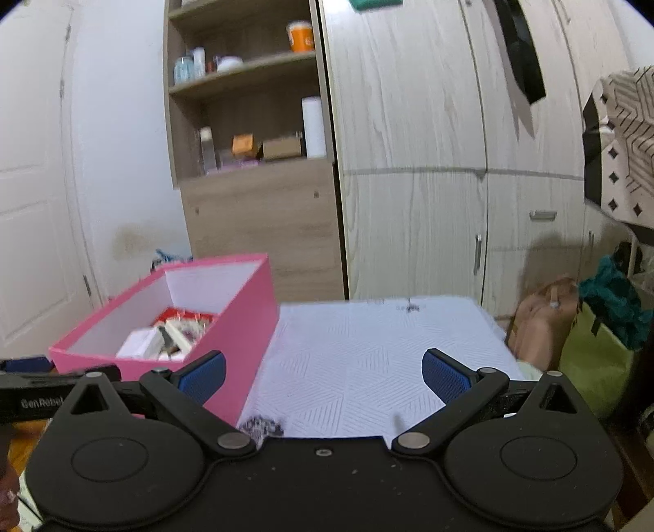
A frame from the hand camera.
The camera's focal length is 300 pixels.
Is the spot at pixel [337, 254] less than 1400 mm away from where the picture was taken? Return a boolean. true
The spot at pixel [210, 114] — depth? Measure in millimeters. about 982 mm
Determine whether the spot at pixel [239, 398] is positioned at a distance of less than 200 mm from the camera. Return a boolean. false
